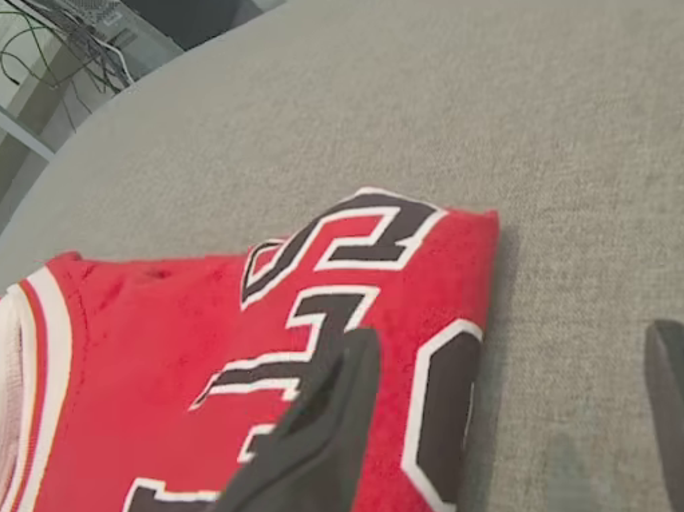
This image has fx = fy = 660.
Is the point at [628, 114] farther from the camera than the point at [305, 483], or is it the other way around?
The point at [628, 114] sits farther back.
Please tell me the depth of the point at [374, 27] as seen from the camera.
11.9 in or so.
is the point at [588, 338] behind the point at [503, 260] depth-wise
no
